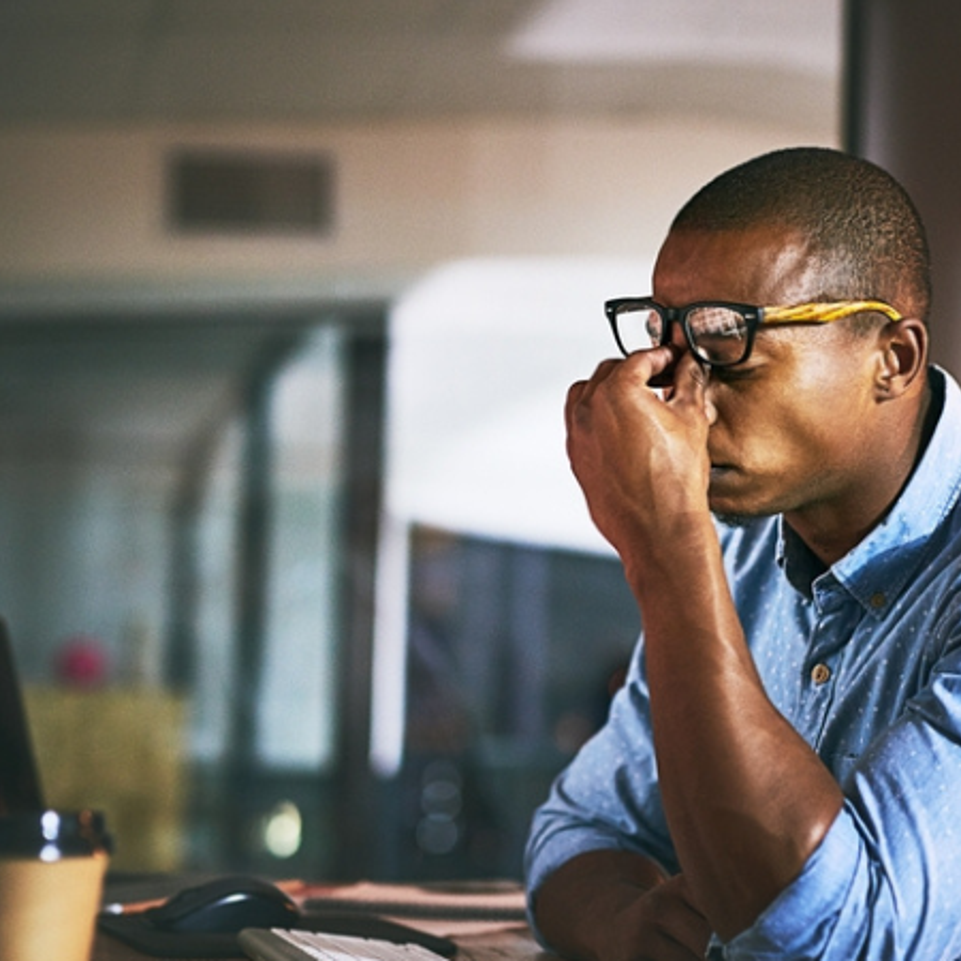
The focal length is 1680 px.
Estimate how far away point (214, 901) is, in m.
1.37
